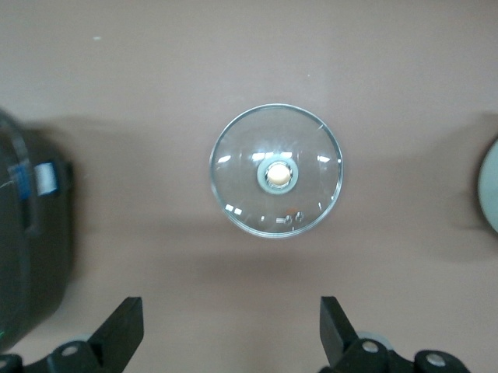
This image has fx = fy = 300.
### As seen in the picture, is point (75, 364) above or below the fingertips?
below

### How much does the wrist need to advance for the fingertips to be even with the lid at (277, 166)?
0.355 meters

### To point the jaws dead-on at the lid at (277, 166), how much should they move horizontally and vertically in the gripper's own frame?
right by 0.054 meters; up by 0.071 meters

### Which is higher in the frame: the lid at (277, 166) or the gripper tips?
the lid at (277, 166)

